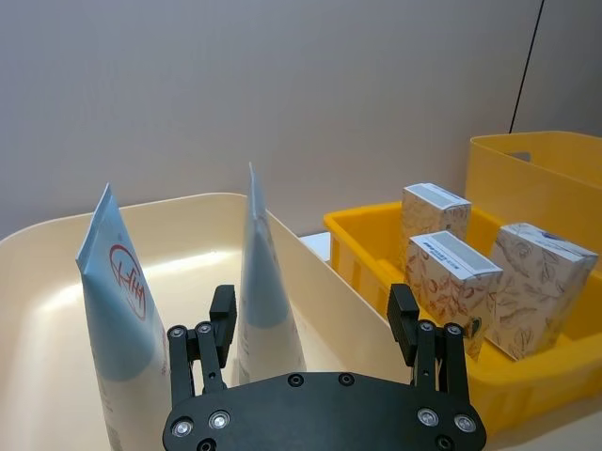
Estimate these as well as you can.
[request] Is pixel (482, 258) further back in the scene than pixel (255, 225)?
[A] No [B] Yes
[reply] B
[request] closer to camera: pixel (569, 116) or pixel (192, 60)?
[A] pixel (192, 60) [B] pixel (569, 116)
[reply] A
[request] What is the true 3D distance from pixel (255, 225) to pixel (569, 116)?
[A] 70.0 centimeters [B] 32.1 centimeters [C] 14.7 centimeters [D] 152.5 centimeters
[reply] A
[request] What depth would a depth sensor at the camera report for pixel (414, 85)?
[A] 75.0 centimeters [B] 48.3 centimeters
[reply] B
